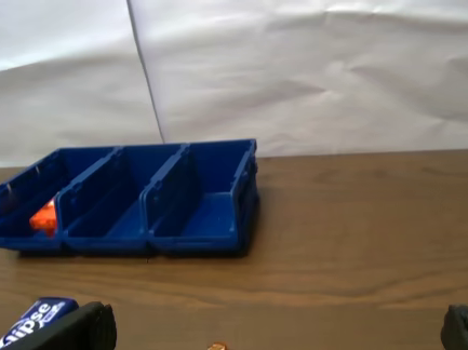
does the blue packet fall within 70 cm of gripper tips
(Y/N)
Y
